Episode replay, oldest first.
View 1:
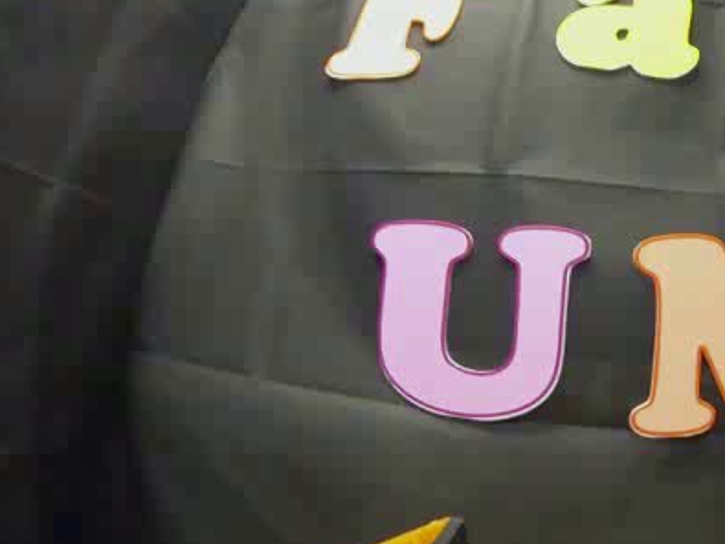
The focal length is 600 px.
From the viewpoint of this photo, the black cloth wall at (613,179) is 71.4 cm away.
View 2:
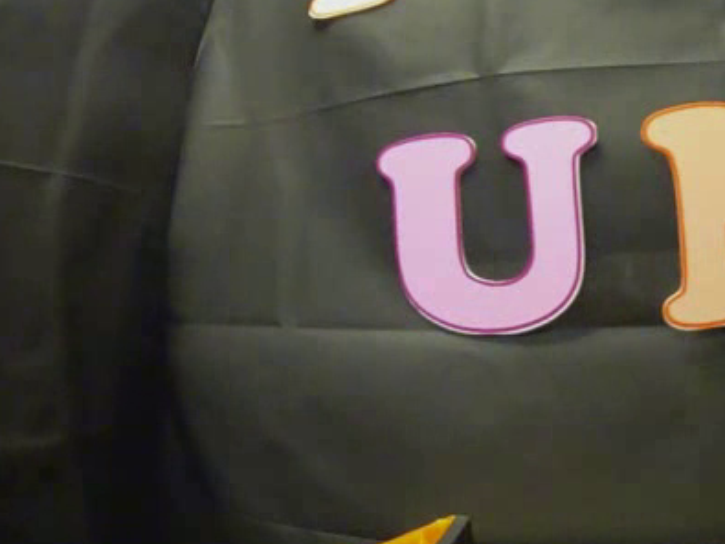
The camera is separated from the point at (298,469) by 84.0 cm.
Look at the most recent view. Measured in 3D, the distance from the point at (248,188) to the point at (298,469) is 48.7 cm.
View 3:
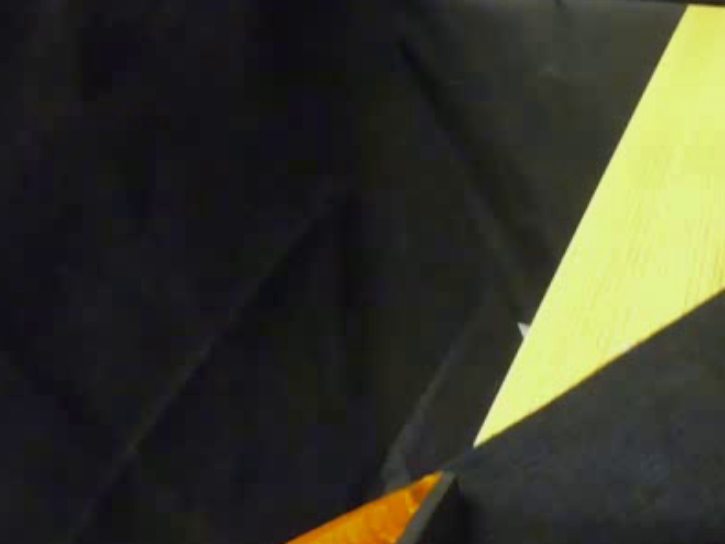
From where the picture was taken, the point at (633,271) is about 20.1 cm away.
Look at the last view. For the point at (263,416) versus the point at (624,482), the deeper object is the point at (263,416).
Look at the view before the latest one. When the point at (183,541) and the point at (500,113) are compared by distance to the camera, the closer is the point at (500,113).
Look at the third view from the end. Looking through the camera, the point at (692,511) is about 58.4 cm away.
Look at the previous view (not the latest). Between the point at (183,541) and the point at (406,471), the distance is 46.4 cm.
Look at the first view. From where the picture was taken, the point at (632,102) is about 73.3 cm away.
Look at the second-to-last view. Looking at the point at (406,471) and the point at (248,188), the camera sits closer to the point at (406,471).
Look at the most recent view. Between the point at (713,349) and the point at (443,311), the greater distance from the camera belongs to the point at (443,311).
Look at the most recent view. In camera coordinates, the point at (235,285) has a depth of 49.1 cm.
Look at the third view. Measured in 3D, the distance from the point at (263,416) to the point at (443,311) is 37.4 cm.
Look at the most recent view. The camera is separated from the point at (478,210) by 86.0 cm.
